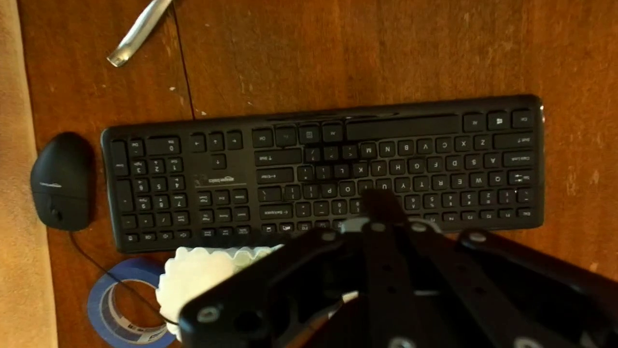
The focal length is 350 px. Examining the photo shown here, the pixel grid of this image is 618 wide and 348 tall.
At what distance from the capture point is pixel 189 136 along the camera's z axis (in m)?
0.361

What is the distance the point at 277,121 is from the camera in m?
0.359

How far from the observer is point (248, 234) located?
14.79 inches

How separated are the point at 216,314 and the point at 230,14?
333 millimetres

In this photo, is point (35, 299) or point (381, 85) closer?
point (381, 85)

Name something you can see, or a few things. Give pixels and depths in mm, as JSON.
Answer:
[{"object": "escape key", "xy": [527, 213], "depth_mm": 361}, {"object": "mouse", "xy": [63, 181], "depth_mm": 366}]

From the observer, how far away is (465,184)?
358 mm

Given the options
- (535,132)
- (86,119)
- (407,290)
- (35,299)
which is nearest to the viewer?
(407,290)

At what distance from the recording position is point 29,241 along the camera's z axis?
40.4 centimetres

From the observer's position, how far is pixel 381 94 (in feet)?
1.190

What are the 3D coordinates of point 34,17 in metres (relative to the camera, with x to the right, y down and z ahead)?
(-0.278, -0.159, 0.355)

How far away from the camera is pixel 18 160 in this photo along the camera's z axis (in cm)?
38.4

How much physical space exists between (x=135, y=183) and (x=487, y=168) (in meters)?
0.362

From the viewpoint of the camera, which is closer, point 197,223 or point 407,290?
point 407,290

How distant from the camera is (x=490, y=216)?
362mm

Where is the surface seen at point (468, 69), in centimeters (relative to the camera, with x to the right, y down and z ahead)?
(15.8, -10.6, 35.5)

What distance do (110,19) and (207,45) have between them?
0.327ft

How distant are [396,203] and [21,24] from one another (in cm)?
42.1
